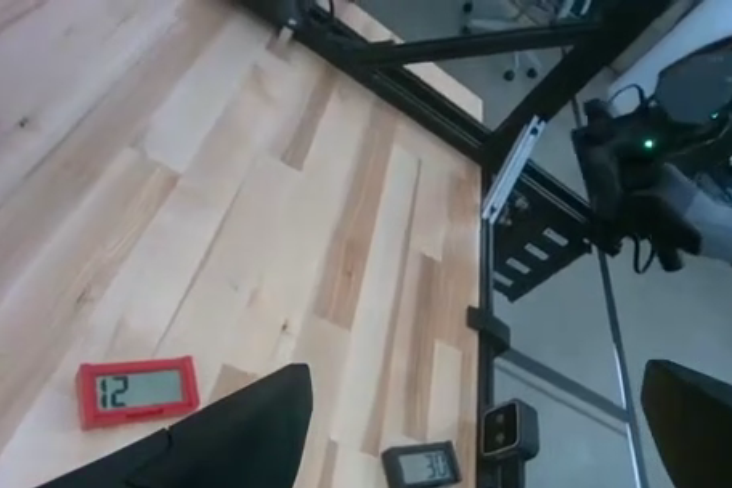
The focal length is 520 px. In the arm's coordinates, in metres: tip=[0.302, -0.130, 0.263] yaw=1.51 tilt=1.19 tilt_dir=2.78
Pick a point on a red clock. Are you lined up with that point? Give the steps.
Red clock: at (132, 390)
Spot straight below the gripper: below the picture
Offset right in the picture ≈ -0.053 m
Offset up in the picture ≈ 0.109 m
Picture right, in the arm's axes = (cos(yaw), sin(yaw)) = (cos(1.51), sin(1.51)) = (0.061, 0.998)
Picture up, in the arm's axes = (-sin(yaw), cos(yaw)) = (-0.998, 0.061)
Move = offset right × picture right + offset up × picture up = -0.053 × (0.061, 0.998) + 0.109 × (-0.998, 0.061) = (-0.112, -0.046) m
Target = tip + move = (0.302, -0.130) + (-0.112, -0.046) = (0.190, -0.176) m
Length of the move = √((-0.112)² + (-0.046)²) = 0.121 m
Lined up (within 0.02 m)? 0.121 ≥ 0.02, so no
